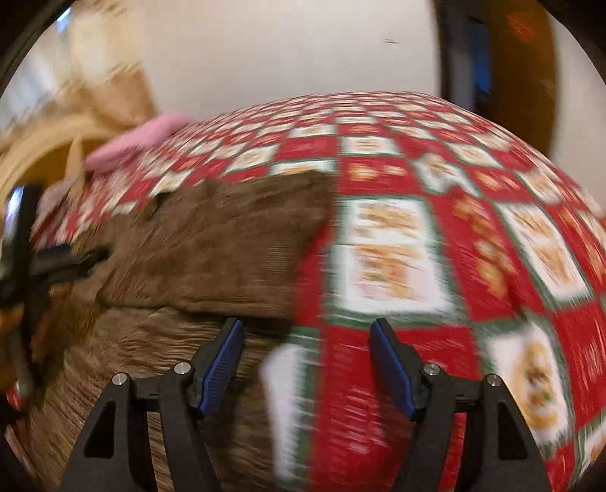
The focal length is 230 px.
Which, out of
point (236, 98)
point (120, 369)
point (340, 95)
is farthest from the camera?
point (236, 98)

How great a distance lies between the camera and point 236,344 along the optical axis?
0.100 metres

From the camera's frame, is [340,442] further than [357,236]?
No

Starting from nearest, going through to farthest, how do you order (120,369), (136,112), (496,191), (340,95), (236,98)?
(120,369)
(496,191)
(340,95)
(136,112)
(236,98)

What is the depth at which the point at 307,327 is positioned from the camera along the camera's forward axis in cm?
13.6

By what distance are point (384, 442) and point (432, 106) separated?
83.1 cm

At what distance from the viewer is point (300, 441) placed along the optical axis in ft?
0.293

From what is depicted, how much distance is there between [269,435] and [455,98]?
442.6cm

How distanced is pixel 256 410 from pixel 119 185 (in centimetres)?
77.4

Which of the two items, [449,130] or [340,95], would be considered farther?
[340,95]

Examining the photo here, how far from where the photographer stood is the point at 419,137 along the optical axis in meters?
0.341

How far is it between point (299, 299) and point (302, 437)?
87 millimetres

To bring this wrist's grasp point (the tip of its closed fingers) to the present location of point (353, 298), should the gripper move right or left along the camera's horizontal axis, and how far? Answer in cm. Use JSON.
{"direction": "right", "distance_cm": 3.0}

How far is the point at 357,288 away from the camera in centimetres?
15.1

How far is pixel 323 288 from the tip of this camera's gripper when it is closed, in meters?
0.034

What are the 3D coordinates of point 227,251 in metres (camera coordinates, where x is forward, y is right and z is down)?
(0.182, -0.063, -0.007)

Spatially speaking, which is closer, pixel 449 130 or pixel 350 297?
pixel 350 297

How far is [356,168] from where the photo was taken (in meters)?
0.272

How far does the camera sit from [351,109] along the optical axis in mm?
566

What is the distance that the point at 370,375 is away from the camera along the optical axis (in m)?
0.110

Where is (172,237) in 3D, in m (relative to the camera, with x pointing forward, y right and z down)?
(0.227, -0.147, -0.025)

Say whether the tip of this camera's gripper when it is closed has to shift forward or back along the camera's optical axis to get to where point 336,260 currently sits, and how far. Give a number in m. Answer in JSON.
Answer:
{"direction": "forward", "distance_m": 0.042}

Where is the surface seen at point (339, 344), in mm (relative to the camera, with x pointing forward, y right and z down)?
(125, 19, 48)

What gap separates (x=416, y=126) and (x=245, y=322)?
0.496 meters

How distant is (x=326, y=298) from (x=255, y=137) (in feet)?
1.536

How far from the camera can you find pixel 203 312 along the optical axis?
14.7cm

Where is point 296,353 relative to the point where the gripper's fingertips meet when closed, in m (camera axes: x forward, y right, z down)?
(-0.004, -0.006, 0.017)
